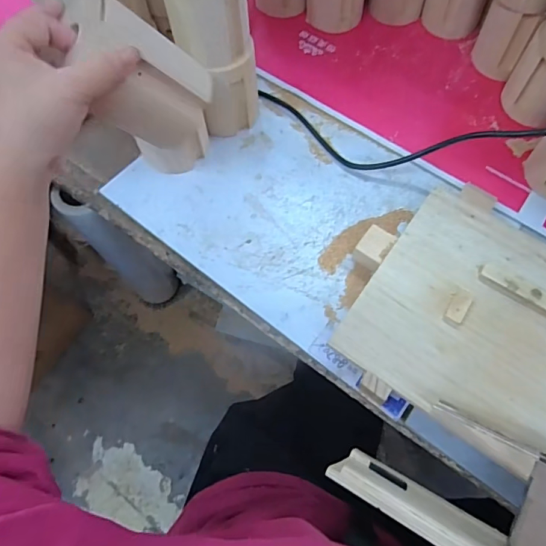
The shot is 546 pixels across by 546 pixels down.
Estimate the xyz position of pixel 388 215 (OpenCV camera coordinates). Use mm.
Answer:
(130, -65, 483)

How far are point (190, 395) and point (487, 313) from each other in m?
0.851

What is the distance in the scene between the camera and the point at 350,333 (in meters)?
0.407

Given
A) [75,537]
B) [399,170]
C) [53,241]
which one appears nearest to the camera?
[75,537]

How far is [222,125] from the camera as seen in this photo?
51.8 centimetres

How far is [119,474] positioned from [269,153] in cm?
85.4

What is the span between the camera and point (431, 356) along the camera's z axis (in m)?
0.392

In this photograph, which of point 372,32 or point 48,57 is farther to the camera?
point 372,32

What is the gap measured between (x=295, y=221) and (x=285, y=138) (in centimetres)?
11.8

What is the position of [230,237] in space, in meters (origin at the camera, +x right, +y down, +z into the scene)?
(-0.045, -0.040, 0.483)

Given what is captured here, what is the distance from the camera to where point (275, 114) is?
1.798 feet

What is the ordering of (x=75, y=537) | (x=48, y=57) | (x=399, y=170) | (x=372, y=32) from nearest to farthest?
(x=75, y=537) < (x=48, y=57) < (x=399, y=170) < (x=372, y=32)

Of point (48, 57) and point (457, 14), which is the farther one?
point (457, 14)

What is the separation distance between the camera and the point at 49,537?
22.4 cm

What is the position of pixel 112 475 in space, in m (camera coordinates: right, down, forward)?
(-0.351, 0.446, 1.045)

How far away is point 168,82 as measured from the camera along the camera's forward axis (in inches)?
13.15

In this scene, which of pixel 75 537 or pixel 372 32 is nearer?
pixel 75 537

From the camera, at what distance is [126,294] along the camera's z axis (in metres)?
1.214

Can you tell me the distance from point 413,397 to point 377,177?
0.254 metres

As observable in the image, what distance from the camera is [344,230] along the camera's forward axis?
480 mm

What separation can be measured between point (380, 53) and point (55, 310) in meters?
1.011

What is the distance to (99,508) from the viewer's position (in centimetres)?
102.2

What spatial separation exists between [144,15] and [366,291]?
371 millimetres
